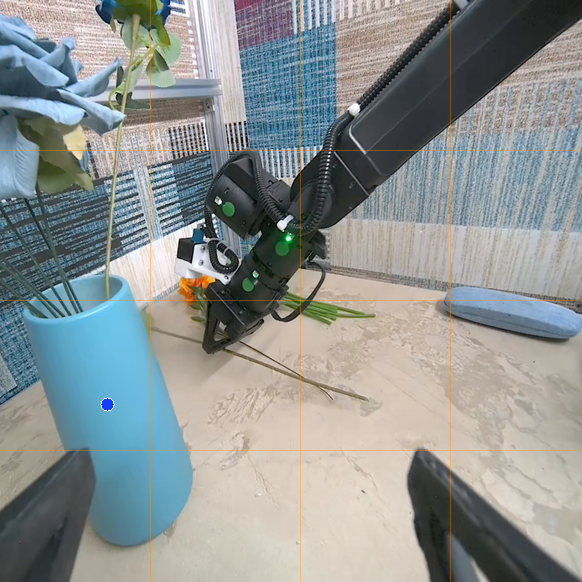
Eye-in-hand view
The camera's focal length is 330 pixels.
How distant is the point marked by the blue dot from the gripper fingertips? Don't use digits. eighteen centimetres
